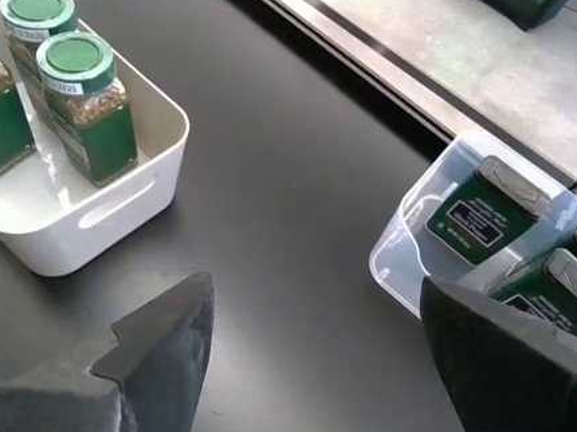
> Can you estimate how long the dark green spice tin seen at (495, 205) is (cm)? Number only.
8.5
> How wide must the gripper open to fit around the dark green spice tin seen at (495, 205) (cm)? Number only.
5.8
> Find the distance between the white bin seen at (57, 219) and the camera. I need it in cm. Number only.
24.4
